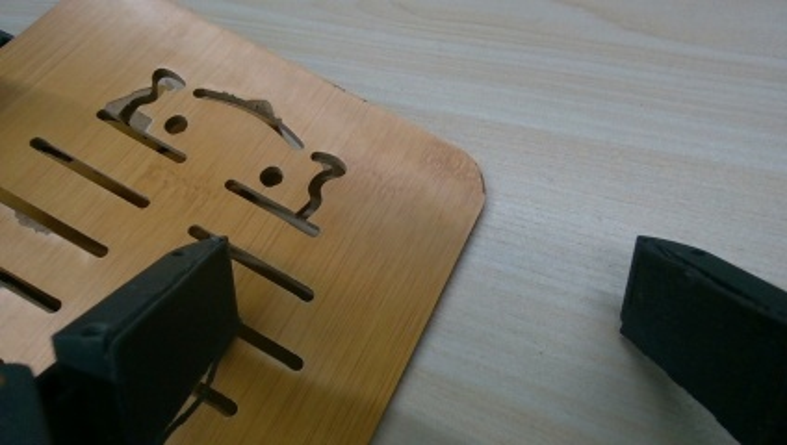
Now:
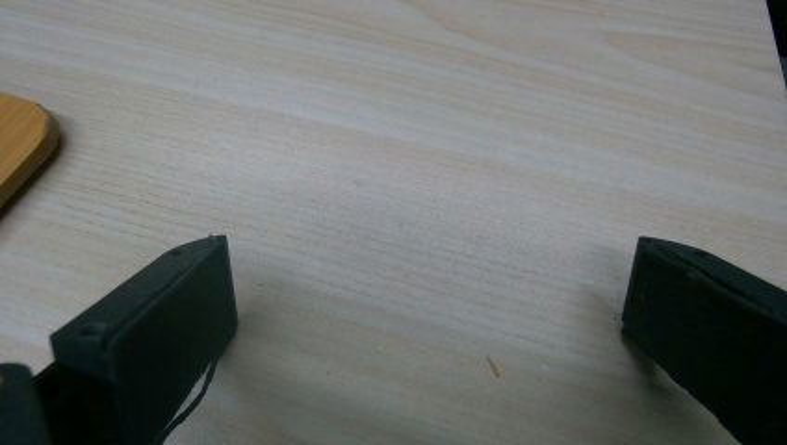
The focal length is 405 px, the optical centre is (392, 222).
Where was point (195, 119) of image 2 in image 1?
hidden
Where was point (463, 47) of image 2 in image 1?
[644, 45]
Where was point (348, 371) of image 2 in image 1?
[561, 354]
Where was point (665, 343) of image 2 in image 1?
on the gripper
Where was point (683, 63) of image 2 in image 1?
out of view
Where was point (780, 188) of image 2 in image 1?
out of view
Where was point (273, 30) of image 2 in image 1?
[450, 42]
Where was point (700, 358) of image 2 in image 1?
on the gripper
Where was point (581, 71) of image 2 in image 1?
out of view
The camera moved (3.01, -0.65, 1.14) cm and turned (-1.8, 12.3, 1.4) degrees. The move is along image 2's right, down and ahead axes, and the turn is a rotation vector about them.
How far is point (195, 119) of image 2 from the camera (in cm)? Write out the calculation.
Same point in image 1: hidden, so can't triangulate
Estimated depth ≈ 12.7 cm
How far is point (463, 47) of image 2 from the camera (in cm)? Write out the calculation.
Same point in image 1: (644, 45)
Lens distortion: small
With the camera's turn undone = (644, 45) rotated by (1.8, -12.3, -1.4) degrees = (535, 43)
Disparity in x = 535 − 463 = 72 px
Pixels from centre = 535 − 392 = 143 px
Depth = (focal length × move right − pixels from centre × move ahead) ÷ disparity = (405 × 3.01 − 143 × 1.14) ÷ 72 = (1219.05 − 163.02) ÷ 72 = 1056.03 ÷ 72 = 14.7 cm
